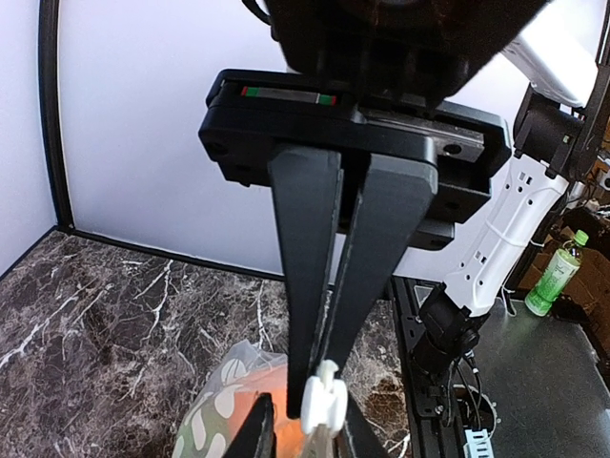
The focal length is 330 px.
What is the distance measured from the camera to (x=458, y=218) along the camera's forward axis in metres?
0.120

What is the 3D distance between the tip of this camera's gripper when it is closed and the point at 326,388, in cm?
2.1

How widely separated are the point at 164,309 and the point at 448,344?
41.3cm

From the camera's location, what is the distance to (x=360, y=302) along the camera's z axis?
0.082 m

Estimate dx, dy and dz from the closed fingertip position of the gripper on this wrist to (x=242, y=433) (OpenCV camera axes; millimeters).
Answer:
(-16, -5, -25)

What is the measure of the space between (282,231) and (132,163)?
0.577 m

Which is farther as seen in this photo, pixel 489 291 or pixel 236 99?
pixel 489 291

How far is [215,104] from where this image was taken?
0.093 meters

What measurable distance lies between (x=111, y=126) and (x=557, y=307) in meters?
1.056

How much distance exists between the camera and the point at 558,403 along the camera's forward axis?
1.280 ft

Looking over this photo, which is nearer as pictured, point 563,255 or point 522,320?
point 563,255

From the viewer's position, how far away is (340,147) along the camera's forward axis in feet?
0.277

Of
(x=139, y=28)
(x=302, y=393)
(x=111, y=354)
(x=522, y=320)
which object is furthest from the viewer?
(x=522, y=320)

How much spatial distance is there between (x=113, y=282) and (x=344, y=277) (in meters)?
0.527

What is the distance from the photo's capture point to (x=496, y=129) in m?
0.087

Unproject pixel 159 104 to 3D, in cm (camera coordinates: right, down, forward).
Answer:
(-23.6, -21.5, 50.0)

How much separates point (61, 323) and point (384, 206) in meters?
0.513

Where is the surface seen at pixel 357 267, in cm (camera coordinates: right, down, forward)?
(1.5, 0.9, 8.2)

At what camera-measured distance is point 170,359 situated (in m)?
0.398

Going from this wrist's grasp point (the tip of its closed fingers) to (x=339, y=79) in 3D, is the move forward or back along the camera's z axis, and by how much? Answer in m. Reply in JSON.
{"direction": "back", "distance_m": 0.036}

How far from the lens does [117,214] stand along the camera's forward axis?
61.9 cm

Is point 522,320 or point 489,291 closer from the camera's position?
point 489,291

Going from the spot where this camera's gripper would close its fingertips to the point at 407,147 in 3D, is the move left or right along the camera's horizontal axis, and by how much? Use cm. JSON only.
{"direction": "right", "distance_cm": 2.7}

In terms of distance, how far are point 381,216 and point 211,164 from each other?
51.4cm

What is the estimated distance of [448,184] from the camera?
0.331 feet

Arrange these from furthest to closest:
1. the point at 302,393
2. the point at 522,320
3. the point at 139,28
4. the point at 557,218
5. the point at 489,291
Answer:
the point at 522,320, the point at 557,218, the point at 139,28, the point at 489,291, the point at 302,393

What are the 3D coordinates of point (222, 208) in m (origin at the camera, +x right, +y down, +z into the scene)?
(-0.138, -0.040, 0.596)
